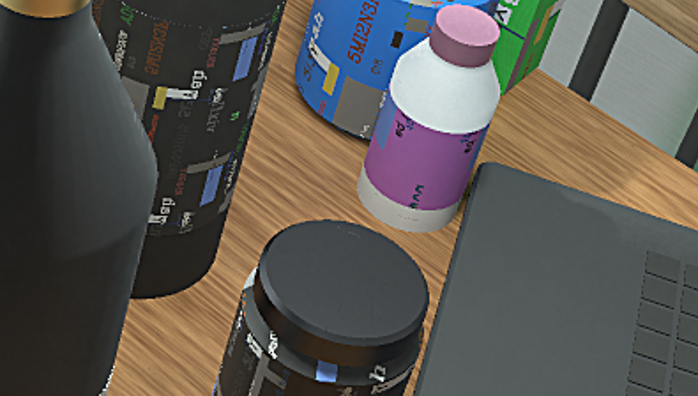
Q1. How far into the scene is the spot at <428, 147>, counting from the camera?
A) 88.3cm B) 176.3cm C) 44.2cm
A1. A) 88.3cm

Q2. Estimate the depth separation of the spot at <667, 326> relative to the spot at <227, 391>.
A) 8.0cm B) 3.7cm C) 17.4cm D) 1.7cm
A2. C) 17.4cm

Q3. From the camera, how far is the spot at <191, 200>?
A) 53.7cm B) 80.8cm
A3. B) 80.8cm

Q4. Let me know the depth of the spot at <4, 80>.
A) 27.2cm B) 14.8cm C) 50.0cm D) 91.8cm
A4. C) 50.0cm

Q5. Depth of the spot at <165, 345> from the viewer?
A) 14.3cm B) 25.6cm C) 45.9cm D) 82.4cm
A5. D) 82.4cm

